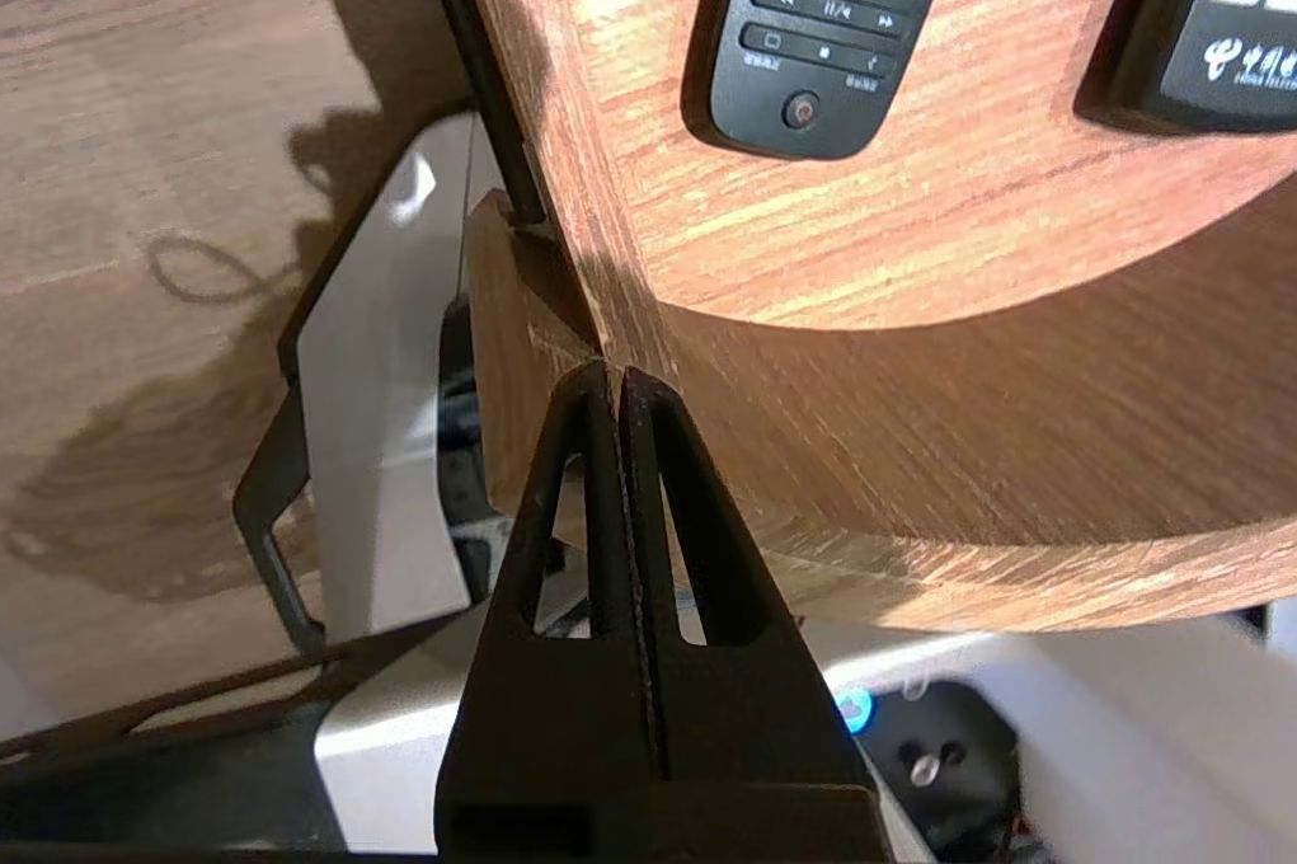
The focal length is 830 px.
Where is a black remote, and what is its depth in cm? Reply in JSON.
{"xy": [826, 8], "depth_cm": 17.8}
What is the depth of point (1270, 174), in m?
0.209
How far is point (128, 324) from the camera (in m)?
0.773
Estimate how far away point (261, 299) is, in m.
0.780
